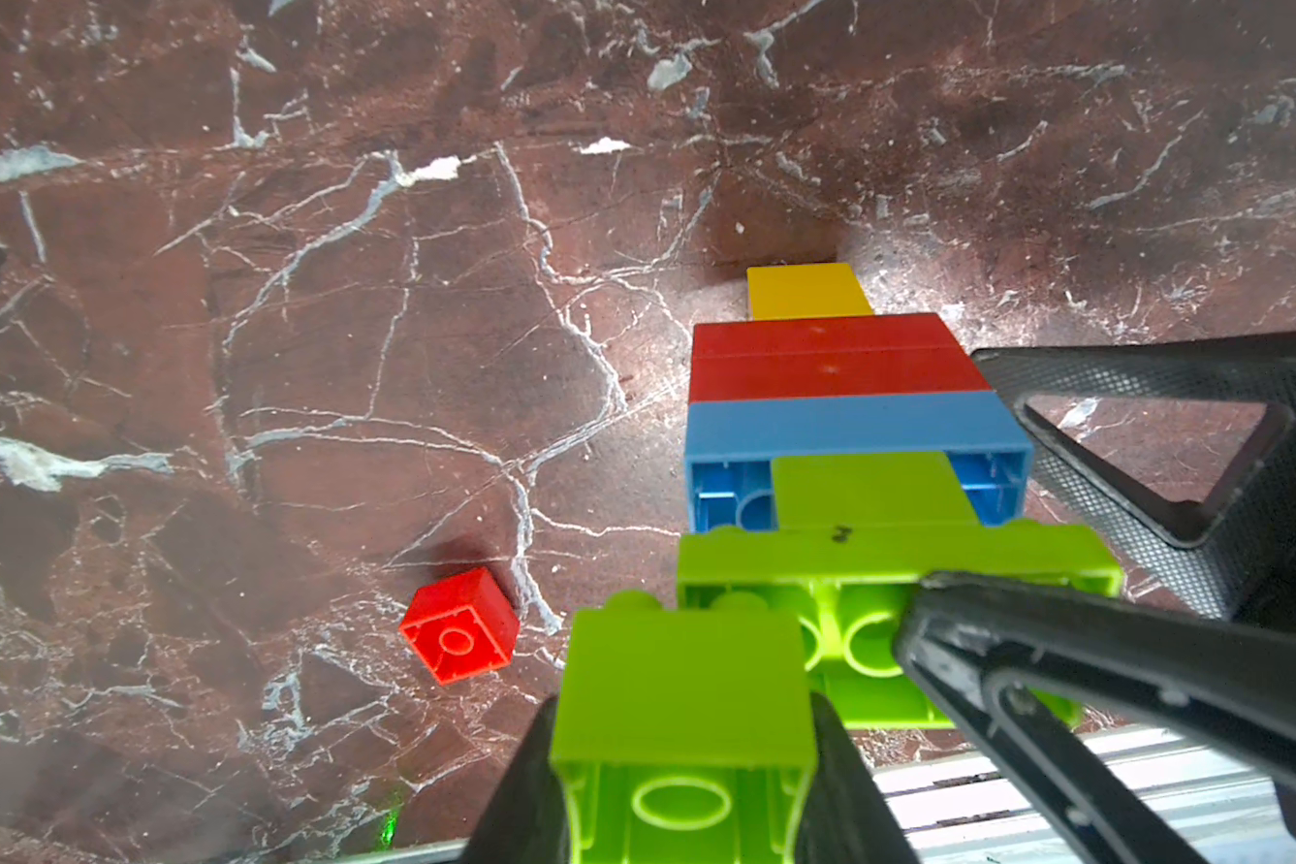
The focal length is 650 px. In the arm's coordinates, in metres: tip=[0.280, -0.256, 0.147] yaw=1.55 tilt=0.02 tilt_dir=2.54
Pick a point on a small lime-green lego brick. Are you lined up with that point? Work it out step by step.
Small lime-green lego brick: pixel (679, 737)
Where the gripper would land: (685, 721)
Gap right in the image ≈ -0.001 m
Gap up in the image ≈ 0.014 m, ignoring height (the point only appears below the landing spot because of the viewpoint)
Image right, in the arm's axes = (cos(yaw), sin(yaw)) = (cos(1.55), sin(1.55)) = (0.021, 1.000)
Image up, in the arm's axes = (-sin(yaw), cos(yaw)) = (-1.000, 0.021)
Move = gap right × image right + gap up × image up = -0.001 × (0.021, 1.000) + 0.014 × (-1.000, 0.021) = (-0.014, -0.001) m
New position = tip + move = (0.280, -0.256) + (-0.014, -0.001) = (0.266, -0.257) m
Distance to move = √((-0.014)² + (-0.001)²) = 0.014 m
Lined up (within 0.02 m)? 0.014 < 0.02, so yes
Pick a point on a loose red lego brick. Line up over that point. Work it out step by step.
Loose red lego brick: pixel (456, 637)
Where the gripper would land: (685, 721)
Gap right in the image ≈ -0.090 m
Gap up in the image ≈ -0.119 m, ignoring height (the point only appears above the landing spot because of the viewpoint)
Image right, in the arm's axes = (cos(yaw), sin(yaw)) = (cos(1.55), sin(1.55)) = (0.021, 1.000)
Image up, in the arm's axes = (-sin(yaw), cos(yaw)) = (-1.000, 0.021)
Move = gap right × image right + gap up × image up = -0.090 × (0.021, 1.000) + (-0.119) × (-1.000, 0.021) = (0.117, -0.092) m
New position = tip + move = (0.280, -0.256) + (0.117, -0.092) = (0.397, -0.348) m
Distance to move = √(0.117² + (-0.092)²) = 0.149 m
Lined up to begin with (within 0.02 m)? 0.149 ≥ 0.02, so no
